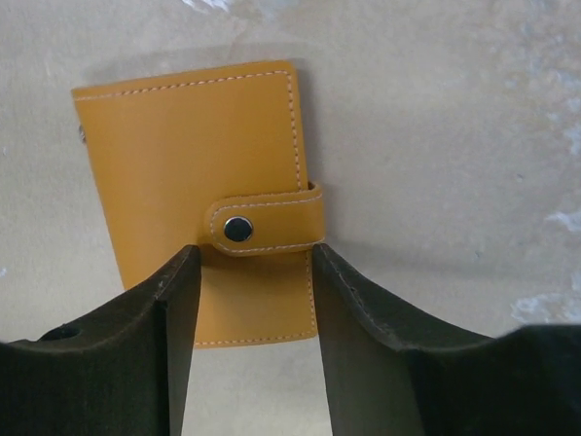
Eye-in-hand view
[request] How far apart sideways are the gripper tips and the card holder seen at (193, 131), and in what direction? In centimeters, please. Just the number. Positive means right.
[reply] -2.1
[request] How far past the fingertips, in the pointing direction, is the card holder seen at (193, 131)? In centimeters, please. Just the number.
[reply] 2.7
